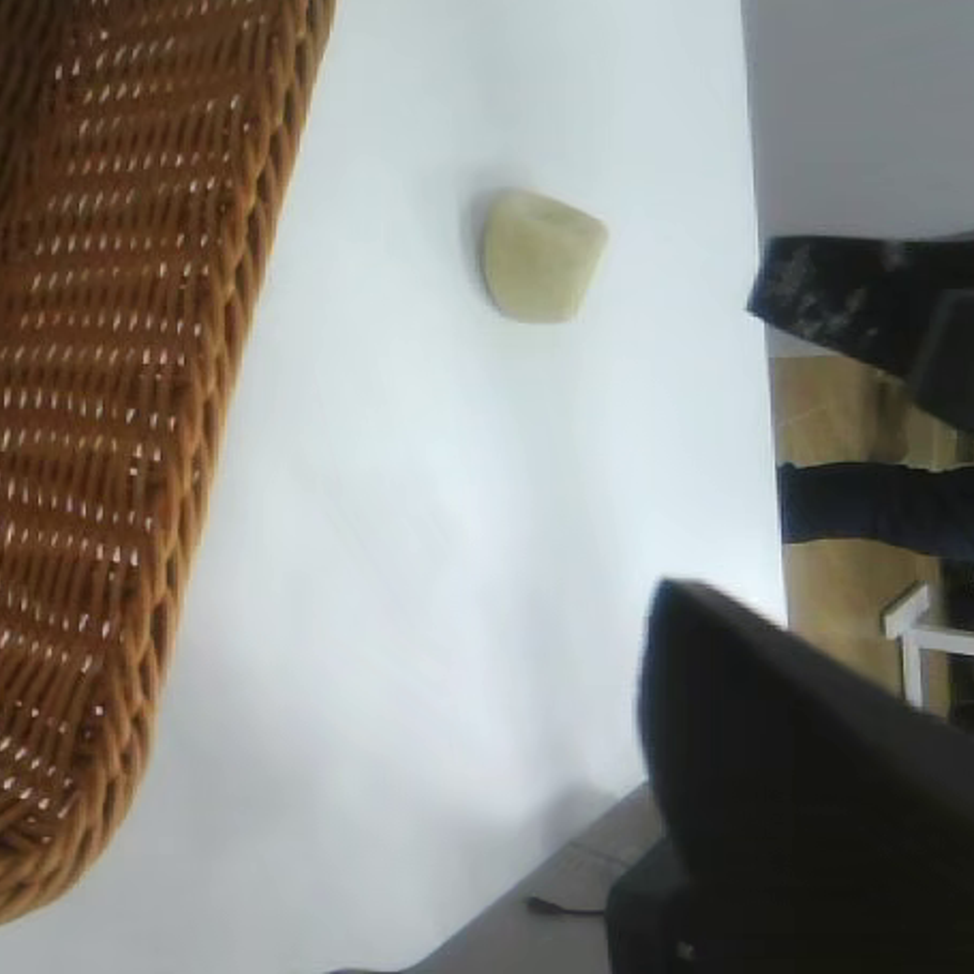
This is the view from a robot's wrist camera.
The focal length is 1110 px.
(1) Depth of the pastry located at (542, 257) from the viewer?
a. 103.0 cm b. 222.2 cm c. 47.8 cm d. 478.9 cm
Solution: c
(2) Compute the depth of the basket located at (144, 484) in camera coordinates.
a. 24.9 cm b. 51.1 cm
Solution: a
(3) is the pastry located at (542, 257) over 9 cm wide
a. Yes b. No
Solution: b
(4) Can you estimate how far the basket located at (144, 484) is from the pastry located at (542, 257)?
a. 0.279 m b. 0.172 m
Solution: a
